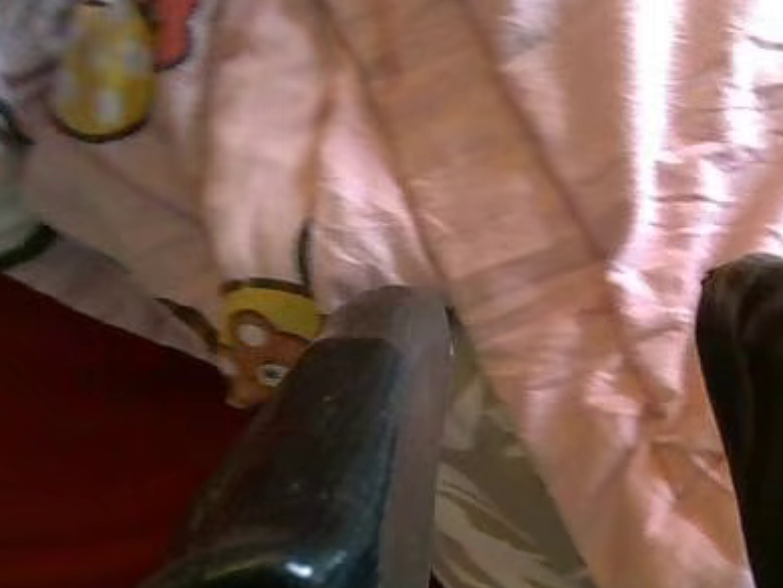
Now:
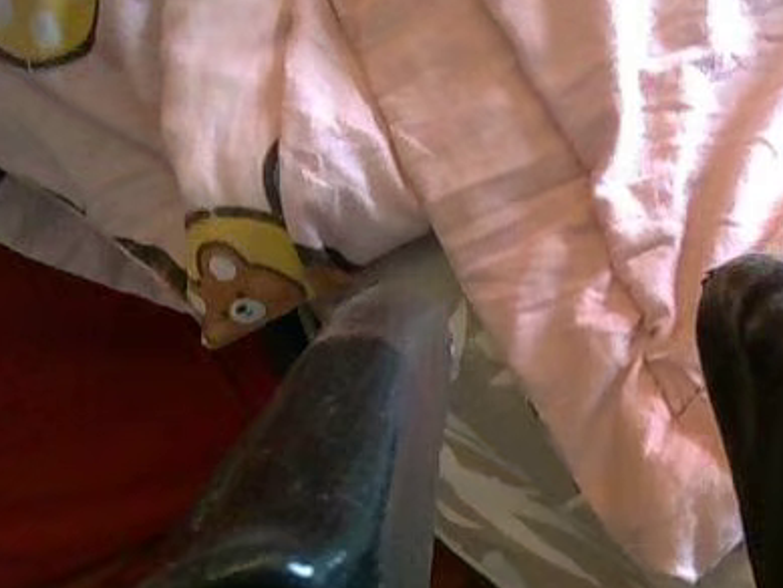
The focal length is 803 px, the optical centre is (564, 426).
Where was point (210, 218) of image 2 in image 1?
[244, 288]
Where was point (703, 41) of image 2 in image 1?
[718, 136]
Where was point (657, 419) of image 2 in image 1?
[661, 502]
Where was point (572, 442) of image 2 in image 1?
[578, 518]
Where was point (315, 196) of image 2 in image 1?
[342, 271]
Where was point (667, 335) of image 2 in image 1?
[674, 419]
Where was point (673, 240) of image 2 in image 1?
[682, 325]
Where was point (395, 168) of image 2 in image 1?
[420, 247]
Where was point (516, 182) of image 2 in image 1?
[533, 264]
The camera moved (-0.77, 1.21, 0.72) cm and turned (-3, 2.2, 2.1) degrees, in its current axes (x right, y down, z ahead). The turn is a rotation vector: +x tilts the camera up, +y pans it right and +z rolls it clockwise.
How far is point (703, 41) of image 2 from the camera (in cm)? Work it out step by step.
Match in image 1: (718, 136)
Lens distortion: small
Corrected for the turn = (718, 136) rotated by (3, -2.2, -2.1) degrees = (677, 85)
Shift in y = 85 - 41 = 44 px
Pixels from centre = 85 - 426 = -341 px
Depth = (focal length * move down - pixels from centre * move ahead) / shift = (803 * 1.21 - (-341) * 0.72) / 44 = (971.63 - (-245.52)) / 44 = 1217.15 / 44 = 27.7 cm
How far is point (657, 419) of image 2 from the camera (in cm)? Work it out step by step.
Match in image 1: (661, 502)
Lens distortion: small
Corrected for the turn = (661, 502) rotated by (3, -2.2, -2.1) degrees = (631, 457)
Shift in y = 457 - 419 = 38 px
Pixels from centre = 457 - 426 = 31 px
Depth = (focal length * move down - pixels from centre * move ahead) / shift = (803 * 1.21 - 31 * 0.72) / 38 = (971.63 - 22.32) / 38 = 949.31 / 38 = 25.0 cm
